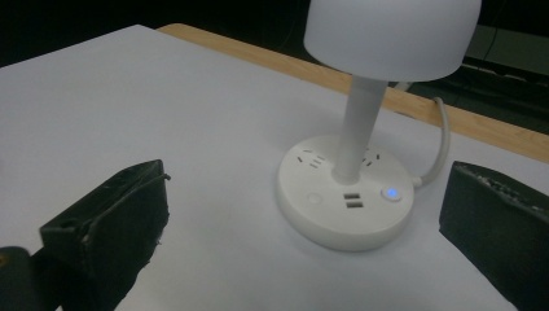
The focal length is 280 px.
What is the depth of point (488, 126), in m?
0.38
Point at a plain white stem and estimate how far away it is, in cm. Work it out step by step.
Pixel: (367, 93)
Edges: (343, 128), (371, 134)
Span in pixels = √((371 - 343)² + (134 - 128)²) = 29 px
Physical span ≈ 2.0 cm
Depth = focal length × physical span / span in pixels = 280 × 2.0 / 29 = 19.3 cm
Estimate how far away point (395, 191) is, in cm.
22.8
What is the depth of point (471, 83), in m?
1.61
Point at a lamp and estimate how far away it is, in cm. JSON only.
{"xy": [390, 40], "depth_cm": 13.0}
